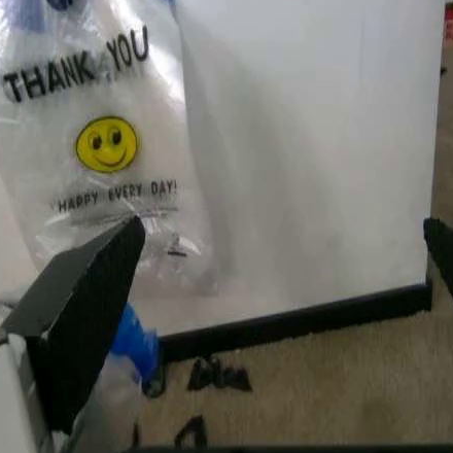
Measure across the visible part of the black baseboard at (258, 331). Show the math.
Physical size ≈ 53.7 cm
Edges: (163, 352), (431, 295)
Size in the image = √((431 - 163)² + (352 - 295)²) = 274 px
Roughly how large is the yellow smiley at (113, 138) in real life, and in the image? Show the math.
Physical size ≈ 9.0 cm
Edges: (86, 166), (129, 123)
Size in the image = √((129 - 86)² + (166 - 123)²) = 61 px
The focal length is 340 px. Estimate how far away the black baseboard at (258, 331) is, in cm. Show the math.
Distance from the camera = focal length × physical size / size in the image = 340 × 53.7 / 274 = 66.6 cm
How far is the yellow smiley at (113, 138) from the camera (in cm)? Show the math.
Distance from the camera = focal length × physical size / size in the image = 340 × 9.0 / 61 = 50.2 cm
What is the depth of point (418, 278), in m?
0.64
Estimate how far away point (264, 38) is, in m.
0.48
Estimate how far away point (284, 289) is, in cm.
63.8
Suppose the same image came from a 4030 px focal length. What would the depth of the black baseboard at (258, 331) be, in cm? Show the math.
Distance from the camera = focal length × physical size / size in the image = 4030 × 53.7 / 274 = 789.8 cm
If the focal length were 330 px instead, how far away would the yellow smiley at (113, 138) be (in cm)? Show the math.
Distance from the camera = focal length × physical size / size in the image = 330 × 9.0 / 61 = 48.7 cm
